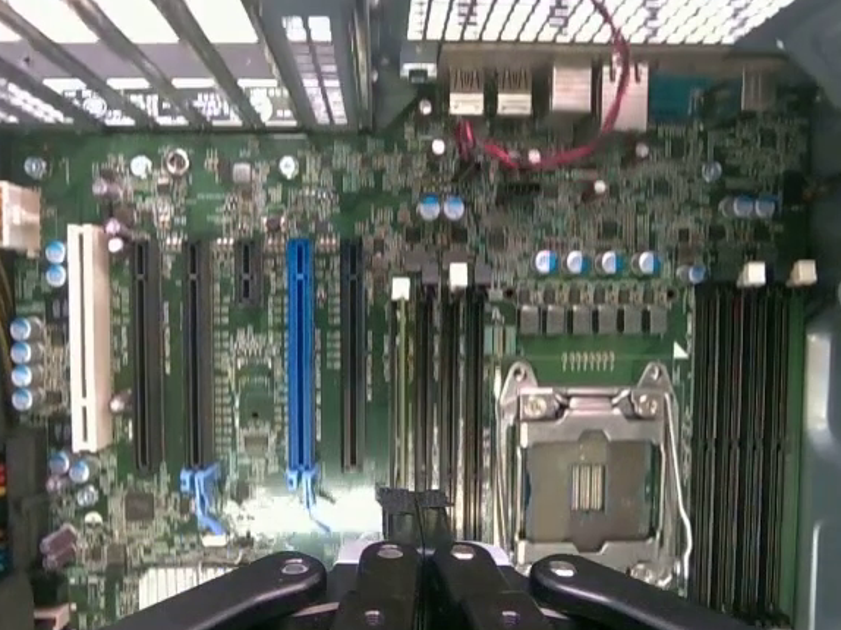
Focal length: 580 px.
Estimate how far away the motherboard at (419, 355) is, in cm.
22.9
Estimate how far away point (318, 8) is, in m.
0.129
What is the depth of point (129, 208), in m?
0.227
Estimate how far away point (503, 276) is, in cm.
23.3
